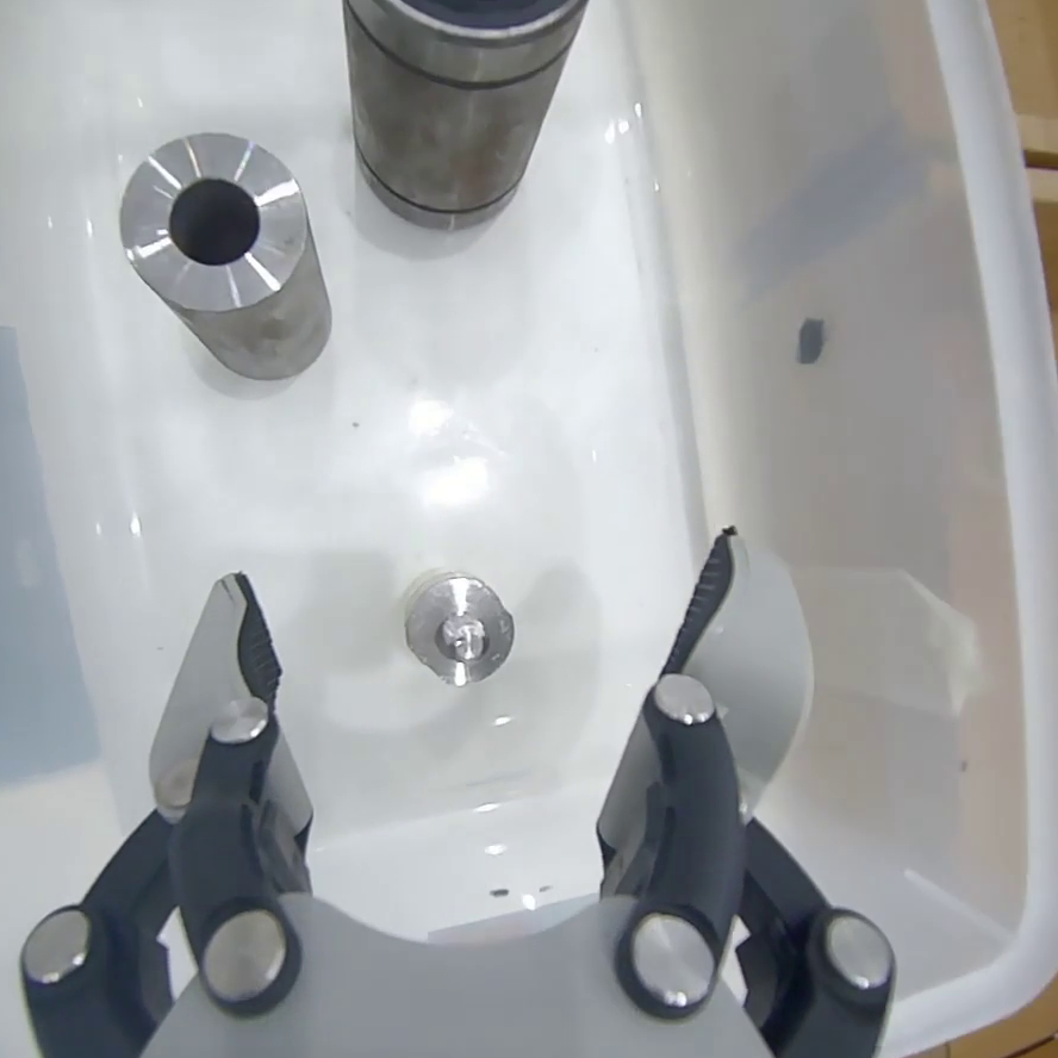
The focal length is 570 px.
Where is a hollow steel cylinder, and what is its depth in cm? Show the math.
Pixel: (226, 269)
Edge pixels: (174, 312), (301, 192)
Size in the image = √((301 − 174)² + (312 − 192)²) = 175 px
True size ≈ 3.6 cm
Depth = focal length × true size / size in the image = 570 × 3.6 / 175 = 11.7 cm
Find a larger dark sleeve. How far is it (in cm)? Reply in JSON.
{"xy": [456, 78], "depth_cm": 11.0}
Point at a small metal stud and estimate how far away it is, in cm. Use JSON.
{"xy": [462, 638], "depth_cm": 12.4}
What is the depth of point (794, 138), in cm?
12.4
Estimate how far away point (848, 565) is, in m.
0.129
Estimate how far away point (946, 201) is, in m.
0.092
